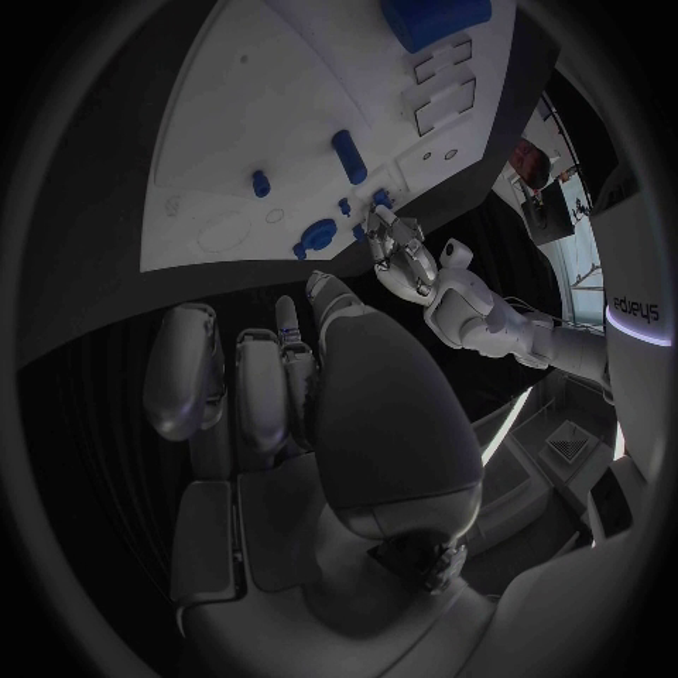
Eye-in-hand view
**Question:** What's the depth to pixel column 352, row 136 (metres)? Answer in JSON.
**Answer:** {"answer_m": 0.129}

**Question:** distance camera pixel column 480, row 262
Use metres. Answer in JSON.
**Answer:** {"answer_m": 0.975}

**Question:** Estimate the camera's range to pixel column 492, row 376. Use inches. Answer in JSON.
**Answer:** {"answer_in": 38.4}

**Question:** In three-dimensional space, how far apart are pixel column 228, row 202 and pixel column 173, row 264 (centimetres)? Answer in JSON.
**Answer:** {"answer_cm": 9.6}

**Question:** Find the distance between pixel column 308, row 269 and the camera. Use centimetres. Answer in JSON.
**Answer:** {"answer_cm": 45.4}

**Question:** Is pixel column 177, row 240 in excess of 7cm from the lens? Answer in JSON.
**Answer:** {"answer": true}

